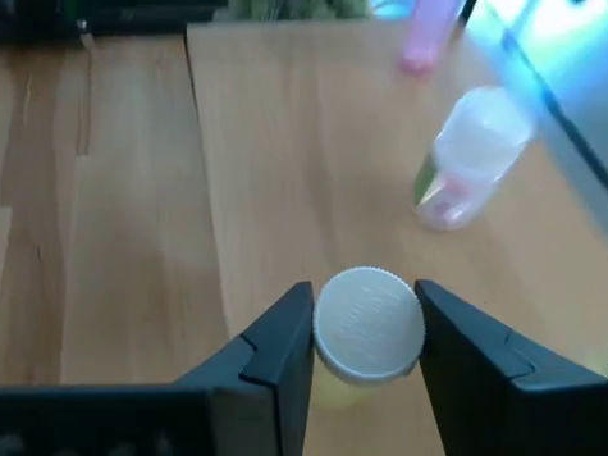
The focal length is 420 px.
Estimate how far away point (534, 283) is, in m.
0.192
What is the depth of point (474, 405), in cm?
7.0
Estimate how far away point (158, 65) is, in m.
0.443
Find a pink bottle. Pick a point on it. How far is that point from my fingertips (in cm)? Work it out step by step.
Where the fingertips would meet: at (369, 298), depth ≈ 10.9 cm
Pink bottle: at (426, 17), depth ≈ 24.2 cm
Ahead = object depth − fingertip depth = 24.2 − 10.9 = 13.3 cm
Right of the fingertips ≈ 4.7 cm
Down from the fingertips ≈ -14.2 cm
Total distance = √(ahead² + right² + down²) = √(13.3² + 4.7² + (-14.2)²) = 20.0 cm
